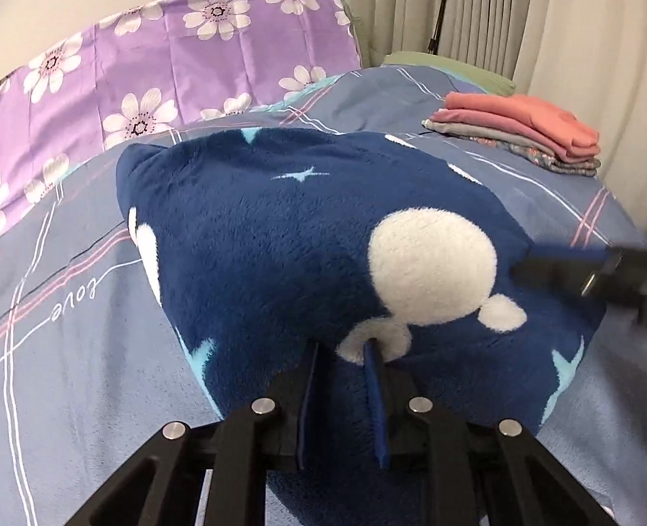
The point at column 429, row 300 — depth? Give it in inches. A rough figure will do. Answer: Estimated at 4 in.
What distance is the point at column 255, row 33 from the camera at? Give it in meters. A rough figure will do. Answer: The camera is 0.77 m from the point at column 255, row 33.
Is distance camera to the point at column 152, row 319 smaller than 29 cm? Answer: Yes.
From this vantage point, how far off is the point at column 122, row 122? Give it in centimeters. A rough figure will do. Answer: 63 cm.
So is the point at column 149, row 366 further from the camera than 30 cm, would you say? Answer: No.
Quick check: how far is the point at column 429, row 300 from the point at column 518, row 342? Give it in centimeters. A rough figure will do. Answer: About 5 cm apart.
